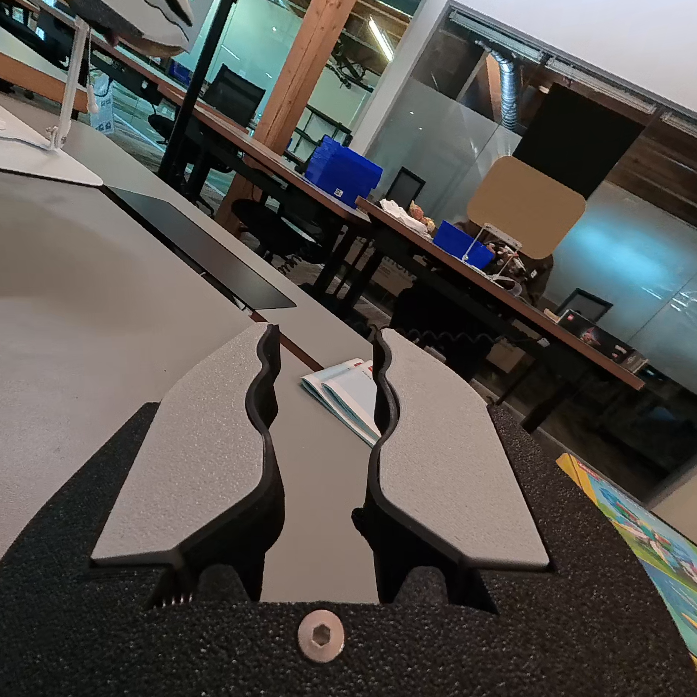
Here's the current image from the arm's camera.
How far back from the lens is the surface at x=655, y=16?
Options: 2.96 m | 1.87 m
2.96 m
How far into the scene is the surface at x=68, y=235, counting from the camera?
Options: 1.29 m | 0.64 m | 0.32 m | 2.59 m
0.32 m
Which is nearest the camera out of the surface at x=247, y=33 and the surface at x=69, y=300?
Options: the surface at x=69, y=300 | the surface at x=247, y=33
the surface at x=69, y=300
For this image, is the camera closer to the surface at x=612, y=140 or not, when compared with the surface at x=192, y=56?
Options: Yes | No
Yes
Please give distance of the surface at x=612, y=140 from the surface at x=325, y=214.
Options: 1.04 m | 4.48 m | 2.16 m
1.04 m
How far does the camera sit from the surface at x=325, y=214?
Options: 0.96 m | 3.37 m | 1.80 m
1.80 m
